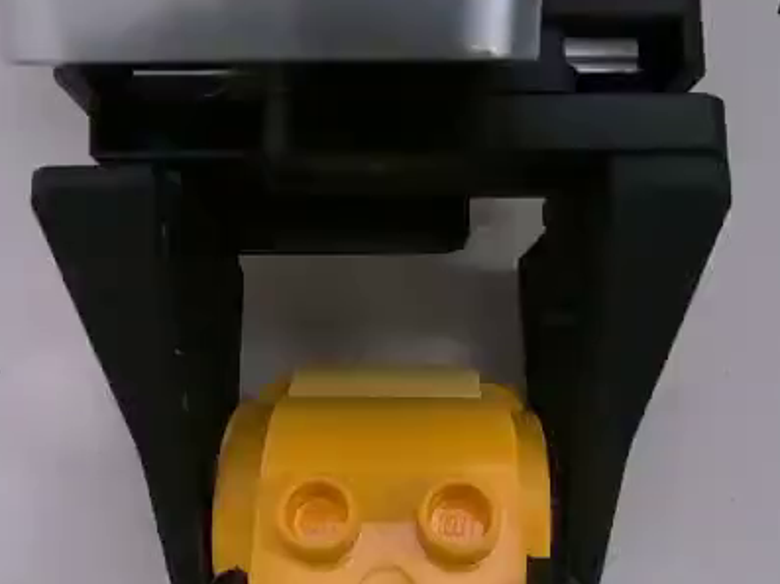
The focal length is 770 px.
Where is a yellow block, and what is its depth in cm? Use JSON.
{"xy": [380, 512], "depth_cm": 9.0}
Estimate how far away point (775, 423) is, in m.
0.165
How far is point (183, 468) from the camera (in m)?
0.120
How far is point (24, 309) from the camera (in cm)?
18.3
